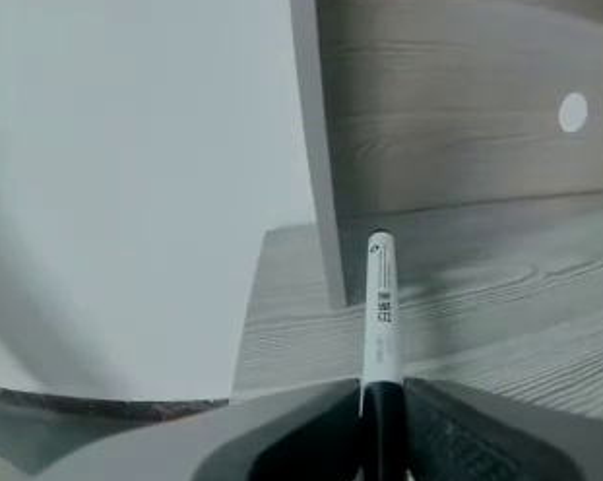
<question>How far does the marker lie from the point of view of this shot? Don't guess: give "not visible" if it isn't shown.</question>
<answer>The depth is 135 mm.</answer>
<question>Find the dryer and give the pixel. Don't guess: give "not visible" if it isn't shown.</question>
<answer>not visible</answer>
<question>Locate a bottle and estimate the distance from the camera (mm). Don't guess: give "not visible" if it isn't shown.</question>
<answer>not visible</answer>
